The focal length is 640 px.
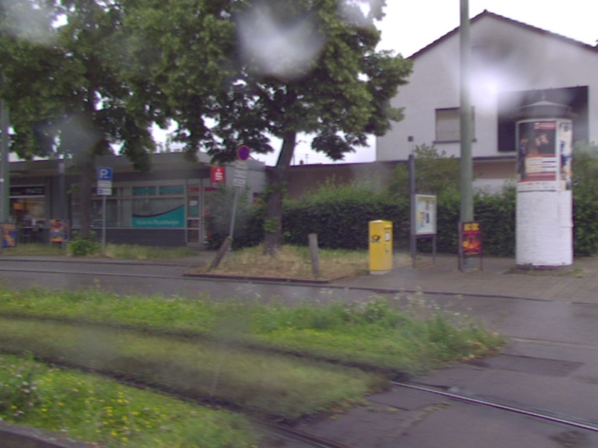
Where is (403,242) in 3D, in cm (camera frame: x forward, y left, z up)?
(2184, -362, -63)

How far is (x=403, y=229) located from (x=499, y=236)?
11.2ft

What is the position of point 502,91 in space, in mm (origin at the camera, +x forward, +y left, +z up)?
(24577, -8093, 5165)

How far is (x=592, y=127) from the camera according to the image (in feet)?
74.3

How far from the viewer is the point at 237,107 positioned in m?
20.8

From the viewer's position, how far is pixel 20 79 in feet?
70.6

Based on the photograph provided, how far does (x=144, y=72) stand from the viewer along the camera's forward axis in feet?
66.7

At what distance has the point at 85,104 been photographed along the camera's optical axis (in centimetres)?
2308

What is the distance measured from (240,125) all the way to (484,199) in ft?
27.1

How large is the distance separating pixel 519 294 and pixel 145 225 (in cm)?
2109

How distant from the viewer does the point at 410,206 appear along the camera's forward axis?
19.0 metres

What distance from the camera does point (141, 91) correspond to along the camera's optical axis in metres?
20.4

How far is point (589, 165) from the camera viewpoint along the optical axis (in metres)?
18.5

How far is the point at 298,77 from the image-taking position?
57.7 ft

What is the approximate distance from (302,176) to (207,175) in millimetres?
4616

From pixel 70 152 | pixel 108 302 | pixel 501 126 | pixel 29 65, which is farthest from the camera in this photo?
pixel 501 126

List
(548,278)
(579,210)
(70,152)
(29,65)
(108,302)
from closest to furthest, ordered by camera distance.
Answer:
(108,302), (548,278), (579,210), (29,65), (70,152)

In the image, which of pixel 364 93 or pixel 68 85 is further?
pixel 68 85

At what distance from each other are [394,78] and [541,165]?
5856 mm

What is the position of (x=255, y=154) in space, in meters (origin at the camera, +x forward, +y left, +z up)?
(21.56, 1.38, 2.24)

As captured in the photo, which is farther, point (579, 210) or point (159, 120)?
point (159, 120)

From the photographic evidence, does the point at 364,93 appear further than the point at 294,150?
No

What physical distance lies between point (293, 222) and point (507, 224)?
27.3ft
